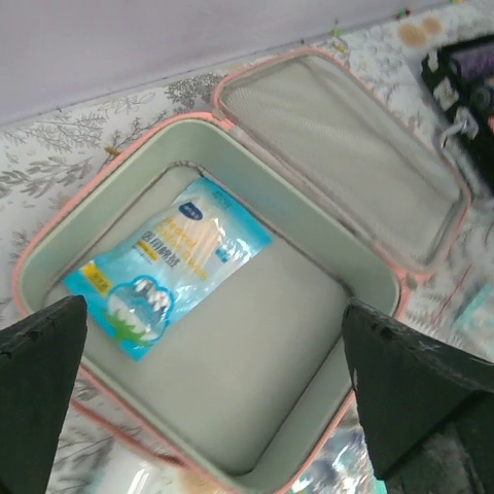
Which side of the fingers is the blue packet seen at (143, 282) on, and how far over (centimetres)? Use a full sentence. Lining my fingers up with the blue packet seen at (143, 282) takes a sideways move of 6.2 centimetres left.
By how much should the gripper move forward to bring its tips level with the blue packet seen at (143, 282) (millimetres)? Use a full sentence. Counting only the direction the gripper points, the blue packet seen at (143, 282) is ahead of the jaw tips by 145 millimetres.
